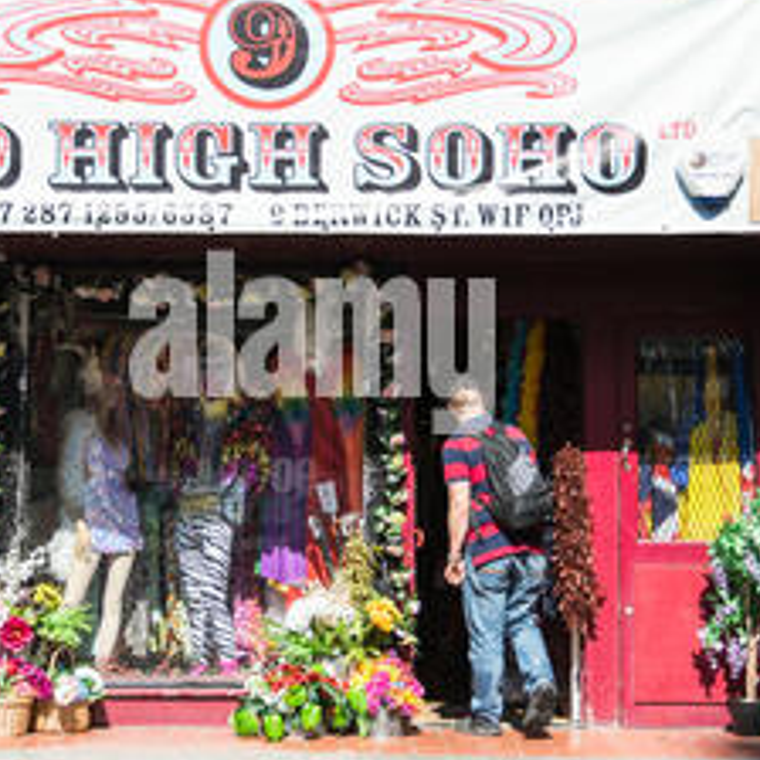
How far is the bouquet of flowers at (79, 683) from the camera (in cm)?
903.1
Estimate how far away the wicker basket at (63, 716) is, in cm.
906.2
